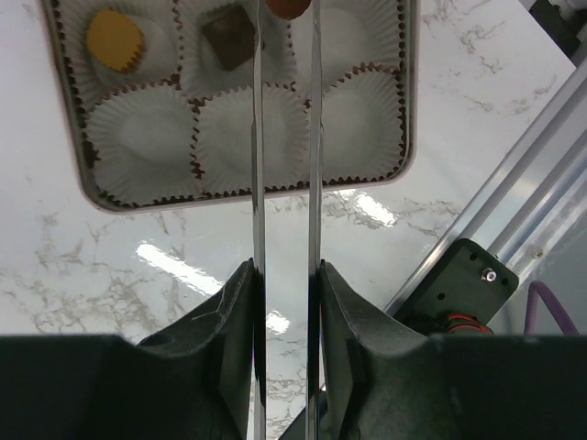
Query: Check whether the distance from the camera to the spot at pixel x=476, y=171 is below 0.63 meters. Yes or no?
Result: yes
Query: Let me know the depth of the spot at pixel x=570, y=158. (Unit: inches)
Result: Close to 11.1 inches.
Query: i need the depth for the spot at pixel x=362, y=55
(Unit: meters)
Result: The depth is 0.228 meters.
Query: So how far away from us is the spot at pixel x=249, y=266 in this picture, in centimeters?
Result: Depth: 13.9 centimeters.
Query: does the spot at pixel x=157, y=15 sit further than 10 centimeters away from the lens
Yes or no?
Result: yes
